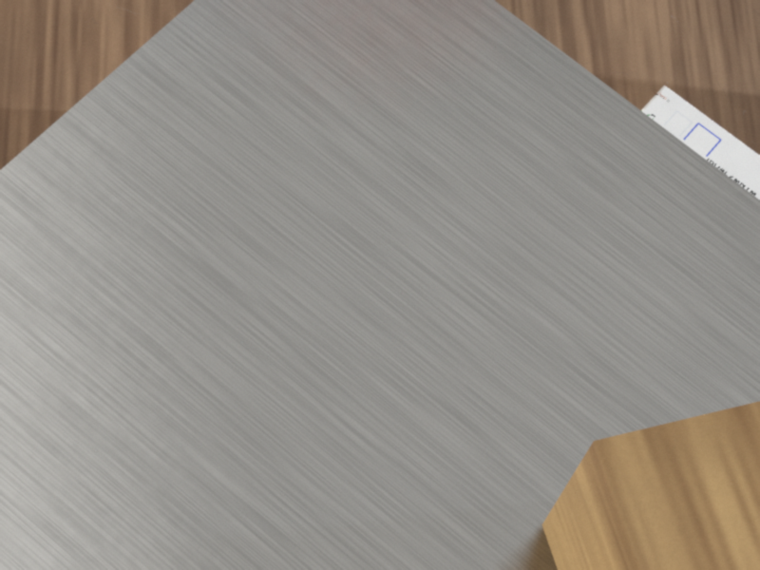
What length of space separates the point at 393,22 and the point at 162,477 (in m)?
0.127

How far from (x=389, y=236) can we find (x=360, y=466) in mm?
56

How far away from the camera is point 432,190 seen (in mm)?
435

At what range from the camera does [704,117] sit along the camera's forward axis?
62.9cm

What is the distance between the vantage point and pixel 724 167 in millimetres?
622

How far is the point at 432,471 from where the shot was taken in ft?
1.325

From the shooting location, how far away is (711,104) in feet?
2.563

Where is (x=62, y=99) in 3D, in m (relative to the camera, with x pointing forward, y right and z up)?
(0.741, -0.122, 0.072)

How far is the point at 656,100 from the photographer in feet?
2.066

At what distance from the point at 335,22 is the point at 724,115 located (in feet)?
1.183

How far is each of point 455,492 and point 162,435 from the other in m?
0.062

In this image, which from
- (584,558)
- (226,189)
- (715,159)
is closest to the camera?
(584,558)

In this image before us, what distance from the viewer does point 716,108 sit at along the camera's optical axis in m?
0.781

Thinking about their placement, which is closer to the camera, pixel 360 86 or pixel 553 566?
pixel 553 566

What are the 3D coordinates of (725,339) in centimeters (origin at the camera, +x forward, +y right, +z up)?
(42.8, 7.7, -1.2)

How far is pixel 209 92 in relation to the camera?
438mm

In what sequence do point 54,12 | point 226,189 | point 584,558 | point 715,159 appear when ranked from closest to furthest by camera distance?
point 584,558
point 226,189
point 715,159
point 54,12

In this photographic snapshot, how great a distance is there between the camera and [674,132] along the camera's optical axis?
24.61 inches

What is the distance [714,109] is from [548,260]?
369mm

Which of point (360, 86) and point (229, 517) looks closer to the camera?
point (229, 517)

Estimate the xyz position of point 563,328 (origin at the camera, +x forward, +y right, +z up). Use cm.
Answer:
(42.3, 4.0, -1.0)

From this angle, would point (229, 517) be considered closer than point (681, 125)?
Yes

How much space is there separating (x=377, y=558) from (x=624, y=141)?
0.119 meters
